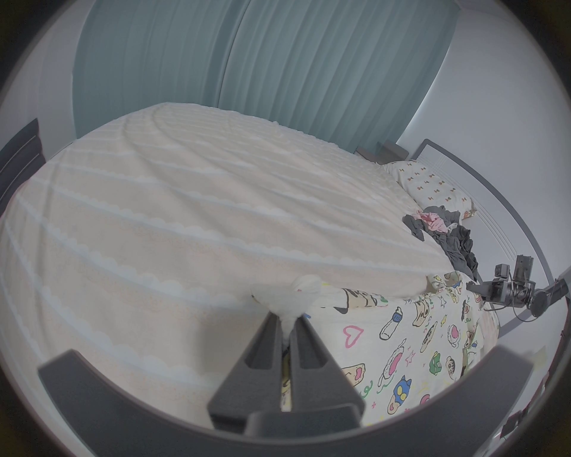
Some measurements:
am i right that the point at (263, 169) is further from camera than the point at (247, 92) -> No
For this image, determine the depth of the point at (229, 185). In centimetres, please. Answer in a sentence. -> In camera coordinates, the point at (229, 185) has a depth of 26.9 cm.
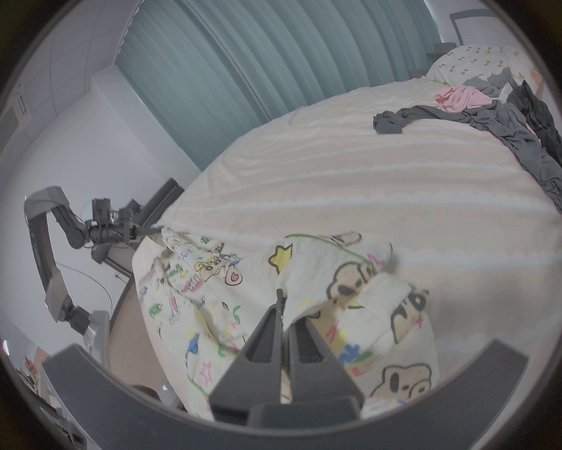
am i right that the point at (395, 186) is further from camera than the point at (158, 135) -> No
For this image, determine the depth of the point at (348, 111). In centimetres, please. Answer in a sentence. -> In camera coordinates, the point at (348, 111) has a depth of 44.7 cm.
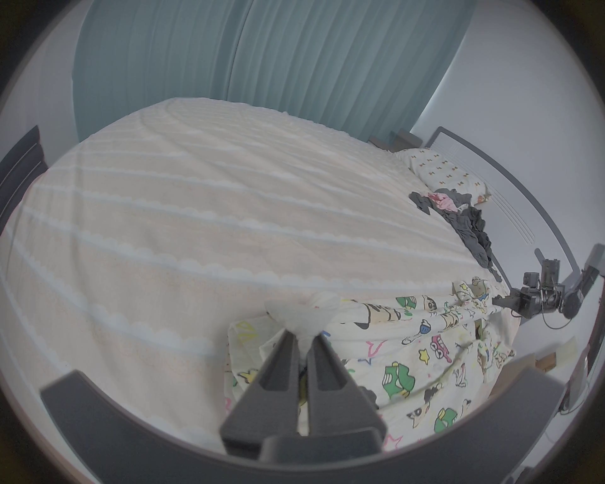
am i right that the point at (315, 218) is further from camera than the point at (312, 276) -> Yes
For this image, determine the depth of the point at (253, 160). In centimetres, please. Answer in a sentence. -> In camera coordinates, the point at (253, 160) has a depth of 32.6 cm.
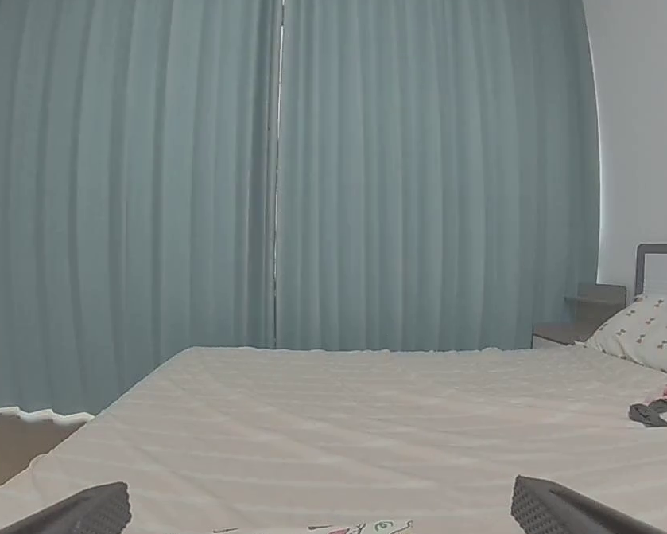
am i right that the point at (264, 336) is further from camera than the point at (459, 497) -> Yes
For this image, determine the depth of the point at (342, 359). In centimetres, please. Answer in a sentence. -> In camera coordinates, the point at (342, 359) has a depth of 145.1 cm.
